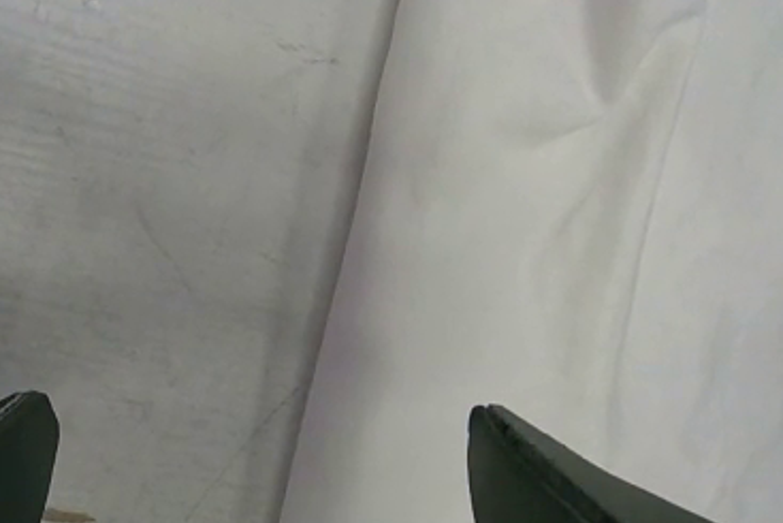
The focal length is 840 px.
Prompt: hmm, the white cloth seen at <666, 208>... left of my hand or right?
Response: right

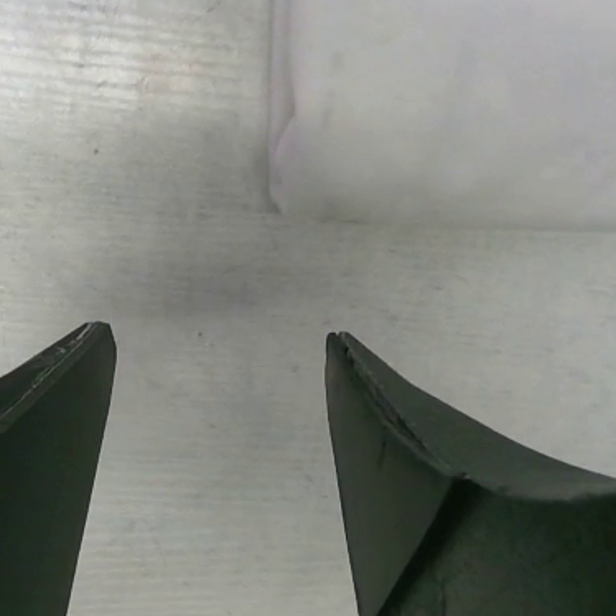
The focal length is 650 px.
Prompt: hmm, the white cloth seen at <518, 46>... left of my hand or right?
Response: right

